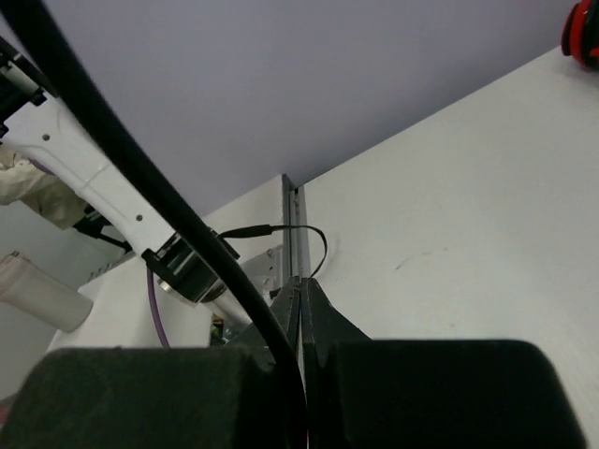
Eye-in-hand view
1. How far off is point (425, 215) from whoever took this picture (centimeters)?
45.1cm.
2. please estimate depth for point (29, 297)
Report lengths in centimeters.
68.4cm.
3. How far does the camera sit from point (532, 260) (centimeters)?
34.2cm.
4. what depth is point (212, 66) at
Report lengths in centimeters.
56.7cm.
5. Check the photo: how much farther is point (281, 99) than point (552, 191) (centimeters)?
22.8cm.
6. what is distance of point (262, 219) to the camera
Report lengths in centimeters.
63.1cm.
7. Determine the distance from point (212, 66) to point (281, 99). Report lengths in centimeters.
11.7cm.
8. Determine the distance from point (552, 191) to point (425, 215). Report lengths in centimeters.
13.3cm.
